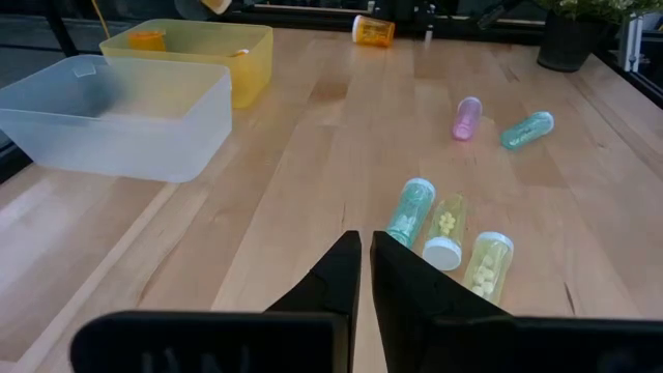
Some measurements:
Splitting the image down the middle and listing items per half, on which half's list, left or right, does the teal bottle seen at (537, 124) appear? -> right
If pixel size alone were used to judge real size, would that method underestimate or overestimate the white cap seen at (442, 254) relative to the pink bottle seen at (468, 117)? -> overestimate
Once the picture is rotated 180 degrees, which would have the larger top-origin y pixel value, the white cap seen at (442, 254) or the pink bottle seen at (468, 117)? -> the pink bottle
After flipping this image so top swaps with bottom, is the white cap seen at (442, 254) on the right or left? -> right
